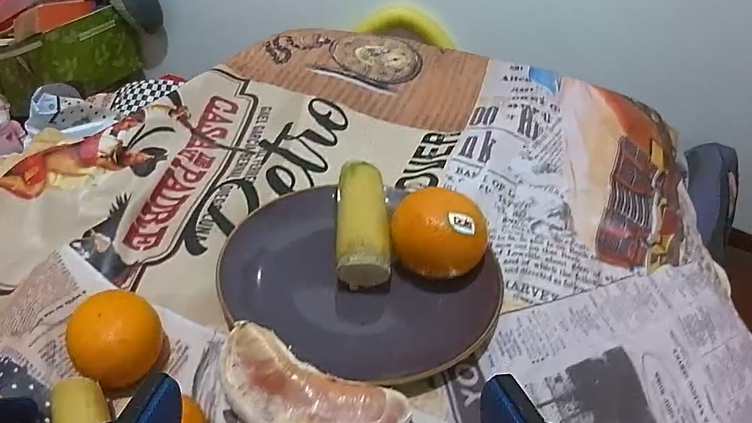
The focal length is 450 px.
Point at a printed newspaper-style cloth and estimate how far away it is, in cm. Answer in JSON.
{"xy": [592, 367], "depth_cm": 25.4}
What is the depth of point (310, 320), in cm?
28.3
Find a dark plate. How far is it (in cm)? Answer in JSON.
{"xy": [313, 309], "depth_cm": 29.1}
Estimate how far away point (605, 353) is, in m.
0.260
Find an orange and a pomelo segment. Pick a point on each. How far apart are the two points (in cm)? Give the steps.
Orange: at (437, 232), depth ~ 27.8 cm
Pomelo segment: at (313, 403), depth ~ 21.9 cm
Offset across the image ~ 12.0 cm
Depth offset = 27.8 - 21.9 = 5.9 cm
Straight-line distance = sqrt(offset across the image**2 + depth offset**2) = sqrt(12.0**2 + 5.9**2) = 13.4 cm
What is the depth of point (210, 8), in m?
1.331
